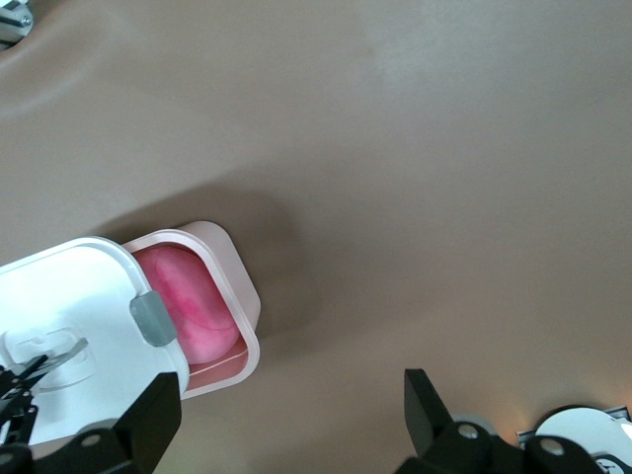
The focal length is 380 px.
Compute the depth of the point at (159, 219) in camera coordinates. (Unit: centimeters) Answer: 61.3 cm
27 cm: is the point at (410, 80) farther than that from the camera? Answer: yes
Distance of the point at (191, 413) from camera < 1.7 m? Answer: yes
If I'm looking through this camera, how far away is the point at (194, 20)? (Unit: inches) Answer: 20.3 in
